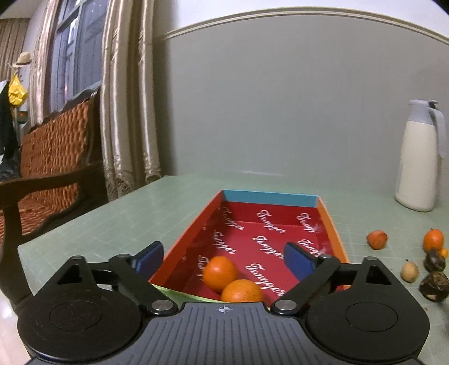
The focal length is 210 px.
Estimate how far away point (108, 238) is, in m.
0.312
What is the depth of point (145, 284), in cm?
7.2
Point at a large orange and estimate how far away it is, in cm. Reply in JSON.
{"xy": [220, 271], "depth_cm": 19.7}
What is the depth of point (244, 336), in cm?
4.7
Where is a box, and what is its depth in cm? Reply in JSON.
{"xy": [247, 227], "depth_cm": 35.0}
